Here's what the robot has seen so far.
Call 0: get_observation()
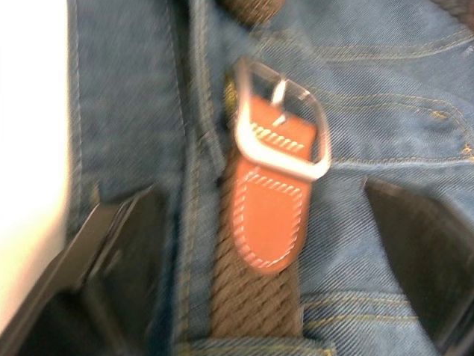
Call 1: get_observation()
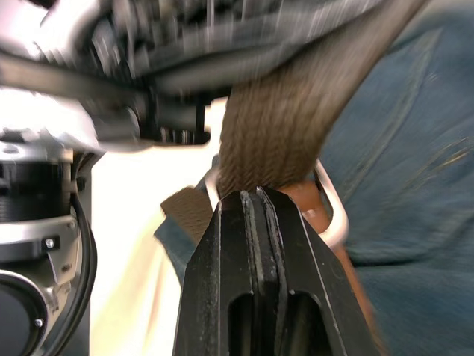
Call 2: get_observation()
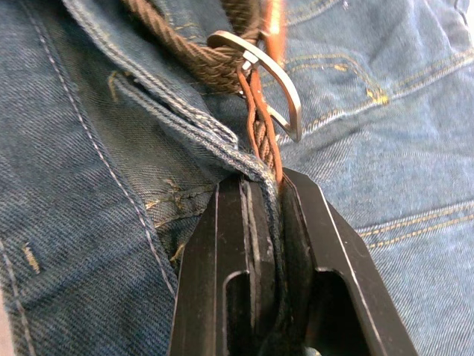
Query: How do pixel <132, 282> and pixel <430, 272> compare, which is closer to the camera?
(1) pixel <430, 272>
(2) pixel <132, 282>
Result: (2)
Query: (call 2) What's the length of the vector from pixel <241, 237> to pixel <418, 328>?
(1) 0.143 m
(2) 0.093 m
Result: (2)
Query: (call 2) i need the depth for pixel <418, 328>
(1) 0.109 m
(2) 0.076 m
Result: (1)
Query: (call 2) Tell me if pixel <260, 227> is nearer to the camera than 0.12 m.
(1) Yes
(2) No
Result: (1)
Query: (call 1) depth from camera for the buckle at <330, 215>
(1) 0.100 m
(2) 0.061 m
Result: (1)
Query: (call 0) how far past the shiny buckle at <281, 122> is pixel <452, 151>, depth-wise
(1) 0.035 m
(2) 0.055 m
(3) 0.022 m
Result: (2)
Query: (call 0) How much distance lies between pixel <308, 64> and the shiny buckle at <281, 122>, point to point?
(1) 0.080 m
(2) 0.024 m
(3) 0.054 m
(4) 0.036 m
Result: (3)
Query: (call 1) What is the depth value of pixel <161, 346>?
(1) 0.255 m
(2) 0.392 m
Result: (1)
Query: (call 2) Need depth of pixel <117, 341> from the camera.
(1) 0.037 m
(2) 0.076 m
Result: (2)
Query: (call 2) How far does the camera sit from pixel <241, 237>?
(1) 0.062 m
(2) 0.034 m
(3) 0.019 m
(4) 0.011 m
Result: (1)
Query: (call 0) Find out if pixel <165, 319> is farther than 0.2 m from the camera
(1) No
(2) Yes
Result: (1)
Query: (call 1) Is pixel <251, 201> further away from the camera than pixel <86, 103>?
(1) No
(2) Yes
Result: (1)
